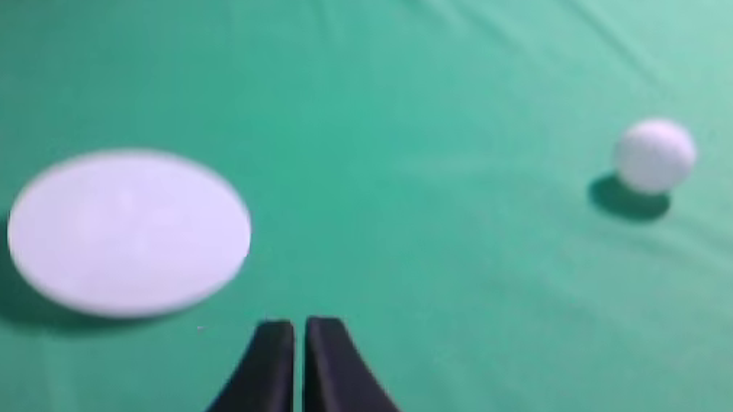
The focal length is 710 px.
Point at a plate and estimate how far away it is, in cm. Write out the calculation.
Pixel: (131, 232)
Opposite edges: (7, 233), (250, 233)
Size in pixels = 250 - 7 = 243 px
Actual size ≈ 11.8 cm
Distance from the camera = focal length × actual size / size in pixels = 710 × 11.8 / 243 = 34.5 cm
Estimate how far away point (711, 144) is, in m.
0.444
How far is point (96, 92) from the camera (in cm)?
48.9
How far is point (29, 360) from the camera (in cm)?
30.4
